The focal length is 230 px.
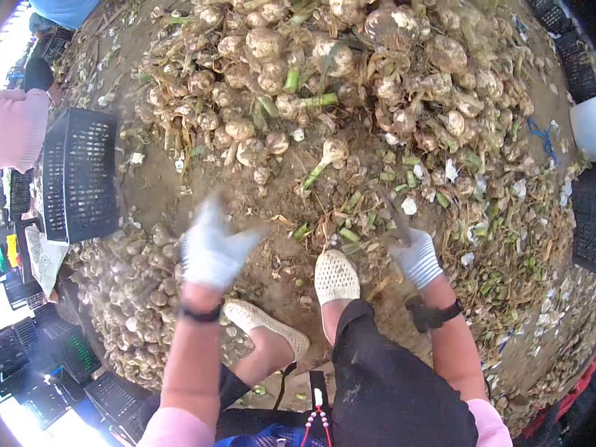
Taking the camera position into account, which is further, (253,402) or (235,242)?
(253,402)

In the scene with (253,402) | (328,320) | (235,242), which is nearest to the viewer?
(235,242)

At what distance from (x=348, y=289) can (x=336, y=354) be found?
168 millimetres

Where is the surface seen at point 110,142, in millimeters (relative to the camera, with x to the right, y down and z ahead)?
(-653, -285, 560)

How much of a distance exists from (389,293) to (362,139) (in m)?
0.341

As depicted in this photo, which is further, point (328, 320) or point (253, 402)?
point (253, 402)

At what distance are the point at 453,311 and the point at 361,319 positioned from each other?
159mm

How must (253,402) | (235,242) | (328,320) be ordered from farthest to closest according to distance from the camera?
1. (253,402)
2. (328,320)
3. (235,242)

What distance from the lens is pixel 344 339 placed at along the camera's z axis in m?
0.304

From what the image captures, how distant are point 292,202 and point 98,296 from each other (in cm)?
69.6

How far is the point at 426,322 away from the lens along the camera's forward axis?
32.3 centimetres

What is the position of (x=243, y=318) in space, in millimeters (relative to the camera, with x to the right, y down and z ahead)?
(-131, 229, 509)

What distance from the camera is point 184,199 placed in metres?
0.557

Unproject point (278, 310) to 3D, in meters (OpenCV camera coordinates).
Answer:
(-0.047, 0.219, 0.542)

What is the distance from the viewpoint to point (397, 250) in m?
0.345

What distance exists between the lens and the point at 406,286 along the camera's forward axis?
1.536 ft

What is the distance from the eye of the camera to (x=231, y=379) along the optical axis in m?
0.385

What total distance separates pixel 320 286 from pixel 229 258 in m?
0.241

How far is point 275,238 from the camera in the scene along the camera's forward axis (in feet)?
1.688

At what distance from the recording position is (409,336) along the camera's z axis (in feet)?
1.591

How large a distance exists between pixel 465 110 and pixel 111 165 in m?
0.982

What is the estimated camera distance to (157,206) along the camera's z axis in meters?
0.580
